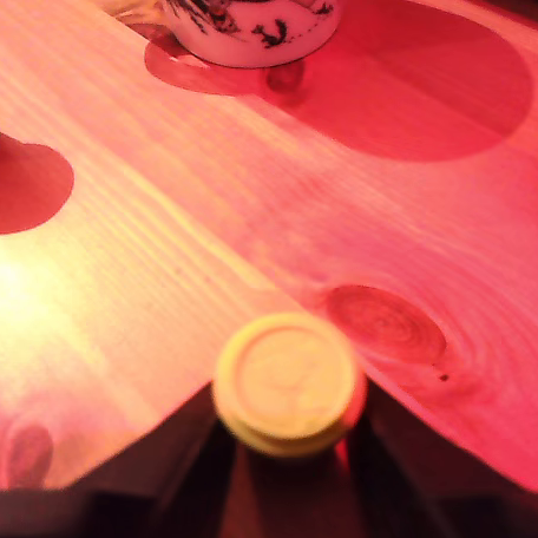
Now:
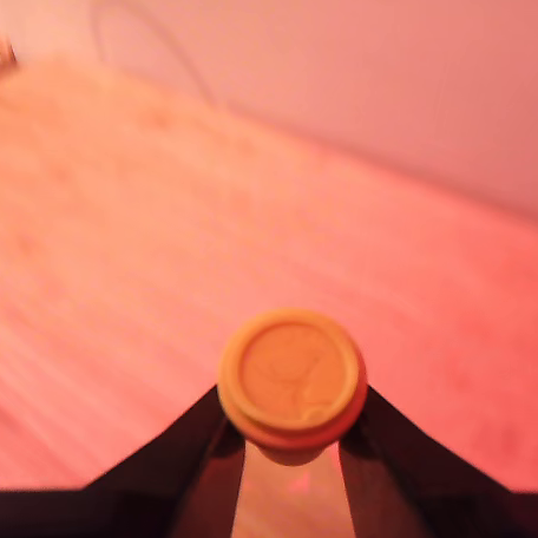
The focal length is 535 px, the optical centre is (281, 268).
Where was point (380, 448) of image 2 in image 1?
on the gripper
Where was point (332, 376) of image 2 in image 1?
moved
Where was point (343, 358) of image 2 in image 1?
moved
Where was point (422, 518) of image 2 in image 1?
on the gripper
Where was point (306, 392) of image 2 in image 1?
moved
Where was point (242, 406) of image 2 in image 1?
moved
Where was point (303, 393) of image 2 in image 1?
moved
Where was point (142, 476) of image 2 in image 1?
on the gripper
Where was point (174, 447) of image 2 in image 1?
on the gripper
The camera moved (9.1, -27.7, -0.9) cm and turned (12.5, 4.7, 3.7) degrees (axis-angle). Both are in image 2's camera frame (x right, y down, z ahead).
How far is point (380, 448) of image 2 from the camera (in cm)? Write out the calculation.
In image 1: it moves with the camera, so can't triangulate
Depth by eye ~ 9.1 cm
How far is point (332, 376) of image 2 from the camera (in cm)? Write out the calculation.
In image 1: it moved, so can't triangulate
Depth by eye ~ 10.4 cm
